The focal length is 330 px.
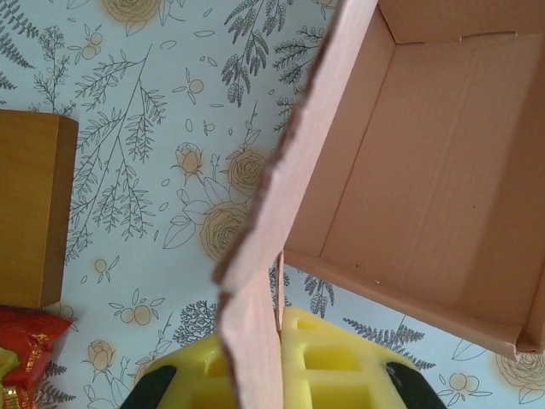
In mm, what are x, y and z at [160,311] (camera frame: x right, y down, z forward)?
(-72, 69, 215)

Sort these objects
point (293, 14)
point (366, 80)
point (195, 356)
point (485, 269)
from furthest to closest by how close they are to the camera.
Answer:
point (293, 14) > point (366, 80) > point (485, 269) > point (195, 356)

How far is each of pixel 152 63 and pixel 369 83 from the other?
13.9cm

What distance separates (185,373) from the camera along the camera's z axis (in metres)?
0.061

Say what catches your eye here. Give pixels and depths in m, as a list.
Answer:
- wooden block (29,213): 0.204 m
- red wrapper (22,357): 0.192 m

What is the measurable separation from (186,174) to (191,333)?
0.333ft

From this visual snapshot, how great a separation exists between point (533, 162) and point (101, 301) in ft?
0.830

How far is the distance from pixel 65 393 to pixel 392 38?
30.7cm

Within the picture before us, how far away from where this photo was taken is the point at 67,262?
8.65 inches

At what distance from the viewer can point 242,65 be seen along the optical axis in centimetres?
21.4

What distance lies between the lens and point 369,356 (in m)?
0.065

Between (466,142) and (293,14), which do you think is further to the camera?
(293,14)

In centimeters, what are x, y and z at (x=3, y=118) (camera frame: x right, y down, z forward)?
(-16.7, -5.3, 20.6)

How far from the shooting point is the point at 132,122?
21.8 cm

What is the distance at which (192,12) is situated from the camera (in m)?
0.217

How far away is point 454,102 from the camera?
0.171 meters

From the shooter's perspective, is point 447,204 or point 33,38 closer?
point 447,204

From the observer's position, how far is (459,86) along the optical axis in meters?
0.172
